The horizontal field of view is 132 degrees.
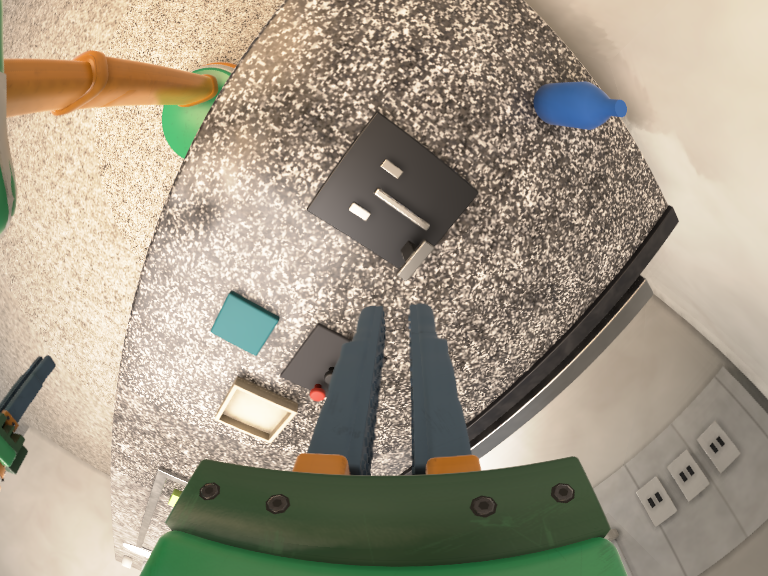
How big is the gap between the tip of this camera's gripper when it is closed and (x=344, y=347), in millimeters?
47

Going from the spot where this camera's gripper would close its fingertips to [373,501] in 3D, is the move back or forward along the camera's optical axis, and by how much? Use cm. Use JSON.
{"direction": "back", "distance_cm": 11.6}

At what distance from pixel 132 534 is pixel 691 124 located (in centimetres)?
255.7

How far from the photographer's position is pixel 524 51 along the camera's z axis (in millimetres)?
349

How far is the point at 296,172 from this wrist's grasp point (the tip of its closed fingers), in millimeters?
315

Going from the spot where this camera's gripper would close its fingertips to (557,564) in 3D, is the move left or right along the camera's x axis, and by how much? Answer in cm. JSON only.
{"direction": "right", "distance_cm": 1.9}

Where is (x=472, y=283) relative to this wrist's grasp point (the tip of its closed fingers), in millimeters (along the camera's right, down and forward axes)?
(134, -23, 350)

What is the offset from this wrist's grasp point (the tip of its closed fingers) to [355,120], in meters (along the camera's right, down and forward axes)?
(-0.043, -0.227, 0.215)

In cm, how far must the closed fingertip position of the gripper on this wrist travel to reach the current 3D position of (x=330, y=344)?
38.6

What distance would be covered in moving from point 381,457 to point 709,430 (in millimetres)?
1413

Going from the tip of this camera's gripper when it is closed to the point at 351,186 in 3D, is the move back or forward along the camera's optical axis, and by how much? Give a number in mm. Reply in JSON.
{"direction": "forward", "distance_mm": 249}

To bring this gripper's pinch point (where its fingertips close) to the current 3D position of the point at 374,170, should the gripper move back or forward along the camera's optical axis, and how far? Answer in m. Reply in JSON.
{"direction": "forward", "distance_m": 0.242}

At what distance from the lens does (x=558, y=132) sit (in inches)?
16.12

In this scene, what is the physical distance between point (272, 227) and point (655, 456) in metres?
1.737

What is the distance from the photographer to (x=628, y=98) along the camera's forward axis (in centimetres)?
45.2

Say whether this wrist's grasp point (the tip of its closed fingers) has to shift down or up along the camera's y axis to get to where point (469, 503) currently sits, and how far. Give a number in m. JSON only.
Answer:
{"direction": "down", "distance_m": 0.022}

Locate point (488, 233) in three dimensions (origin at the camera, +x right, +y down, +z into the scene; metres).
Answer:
(0.157, -0.082, 0.478)

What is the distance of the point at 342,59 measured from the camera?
34.2 centimetres

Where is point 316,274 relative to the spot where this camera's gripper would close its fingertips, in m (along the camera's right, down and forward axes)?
(-0.105, -0.036, 0.313)

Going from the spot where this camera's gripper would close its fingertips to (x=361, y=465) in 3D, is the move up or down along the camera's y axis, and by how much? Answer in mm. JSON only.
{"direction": "down", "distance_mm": 27}
